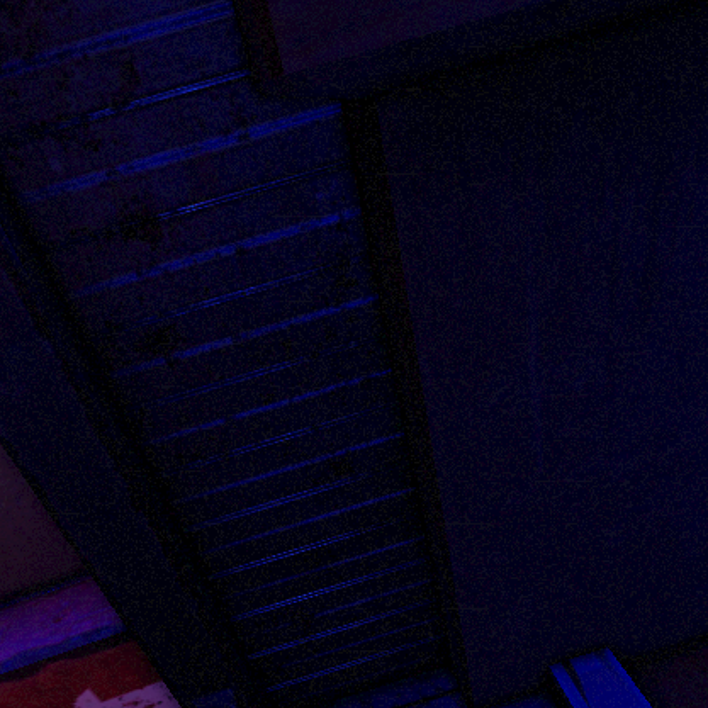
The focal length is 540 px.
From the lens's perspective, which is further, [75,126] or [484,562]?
[484,562]

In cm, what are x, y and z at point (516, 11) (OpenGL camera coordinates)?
(39, 82, -147)

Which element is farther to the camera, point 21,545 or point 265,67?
point 21,545

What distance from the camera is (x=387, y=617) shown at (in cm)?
317

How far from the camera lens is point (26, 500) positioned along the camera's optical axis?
2.93 meters

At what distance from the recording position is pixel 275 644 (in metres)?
3.05

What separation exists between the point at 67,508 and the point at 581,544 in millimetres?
2461

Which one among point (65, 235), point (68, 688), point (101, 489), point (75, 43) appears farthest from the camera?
point (68, 688)

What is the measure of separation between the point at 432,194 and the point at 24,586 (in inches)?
130

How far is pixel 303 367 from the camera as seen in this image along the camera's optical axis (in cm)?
240

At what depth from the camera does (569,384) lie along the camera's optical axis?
7.59 feet

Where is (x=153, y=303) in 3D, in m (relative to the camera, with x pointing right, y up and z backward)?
(-0.80, 0.19, -2.15)

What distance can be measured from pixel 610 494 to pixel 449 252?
60.3 inches

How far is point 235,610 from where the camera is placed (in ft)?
9.44

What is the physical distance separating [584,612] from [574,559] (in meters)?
0.46

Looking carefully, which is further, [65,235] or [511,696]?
[511,696]

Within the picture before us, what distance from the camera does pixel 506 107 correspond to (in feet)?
6.00

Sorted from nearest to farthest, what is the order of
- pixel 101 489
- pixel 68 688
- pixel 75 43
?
1. pixel 75 43
2. pixel 101 489
3. pixel 68 688

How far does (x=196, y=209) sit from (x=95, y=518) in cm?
136

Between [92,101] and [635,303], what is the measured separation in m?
2.09

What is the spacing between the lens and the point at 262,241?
2163mm

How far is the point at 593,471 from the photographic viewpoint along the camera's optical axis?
255 cm

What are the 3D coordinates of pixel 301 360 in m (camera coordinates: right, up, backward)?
(-0.24, -0.04, -2.39)
